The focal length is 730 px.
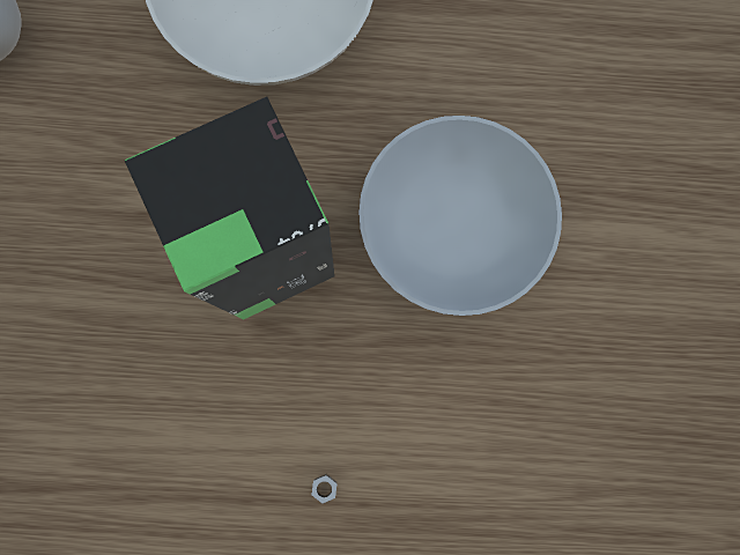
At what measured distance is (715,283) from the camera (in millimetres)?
523

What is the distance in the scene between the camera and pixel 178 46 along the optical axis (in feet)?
1.59

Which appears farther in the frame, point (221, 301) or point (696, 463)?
point (696, 463)

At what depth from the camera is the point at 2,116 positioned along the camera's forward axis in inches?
20.48

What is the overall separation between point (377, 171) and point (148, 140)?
16.9cm

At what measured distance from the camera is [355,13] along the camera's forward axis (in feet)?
1.69

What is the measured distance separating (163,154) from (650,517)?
0.40m

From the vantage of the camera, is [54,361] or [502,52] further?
[502,52]

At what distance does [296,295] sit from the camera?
512mm

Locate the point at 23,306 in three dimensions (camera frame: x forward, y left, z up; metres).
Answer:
(0.504, 0.240, -0.020)

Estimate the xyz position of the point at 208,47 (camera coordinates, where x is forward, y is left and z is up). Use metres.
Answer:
(0.518, 0.115, 0.164)

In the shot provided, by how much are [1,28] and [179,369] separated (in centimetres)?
25.6

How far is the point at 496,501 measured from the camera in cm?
49.9

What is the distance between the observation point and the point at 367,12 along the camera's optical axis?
492 millimetres

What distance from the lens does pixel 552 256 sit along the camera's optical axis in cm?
48.1

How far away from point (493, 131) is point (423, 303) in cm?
12.8
